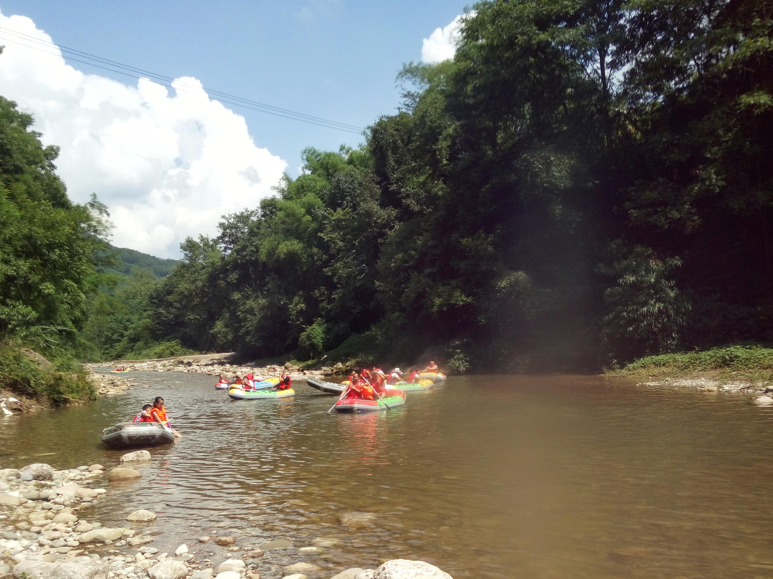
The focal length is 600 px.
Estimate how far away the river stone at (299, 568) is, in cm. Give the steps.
Edge pixels: (282, 571), (321, 569)
Actual size ≈ 35.2 cm
Size in pixels = √((321 - 282)² + (571 - 569)²) = 39 px
Depth = focal length · actual size / size in pixels = 600 · 35.2 / 39 = 541.5 cm
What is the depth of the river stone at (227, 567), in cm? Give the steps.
Edge pixels: (216, 567), (245, 565)
Actual size ≈ 26.2 cm
Size in pixels = √((245 - 216)² + (567 - 565)²) = 29 px
Depth = focal length · actual size / size in pixels = 600 · 26.2 / 29 = 542.1 cm
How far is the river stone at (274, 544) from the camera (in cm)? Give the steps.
Edge pixels: (259, 546), (292, 542)
Actual size ≈ 33.4 cm
Size in pixels = √((292 - 259)² + (546 - 542)²) = 33 px
Depth = focal length · actual size / size in pixels = 600 · 33.4 / 33 = 607.3 cm
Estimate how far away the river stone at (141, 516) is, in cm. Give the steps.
Edge pixels: (127, 516), (156, 518)
Actual size ≈ 34.0 cm
Size in pixels = √((156 - 127)² + (518 - 516)²) = 29 px
Depth = focal length · actual size / size in pixels = 600 · 34.0 / 29 = 703.4 cm
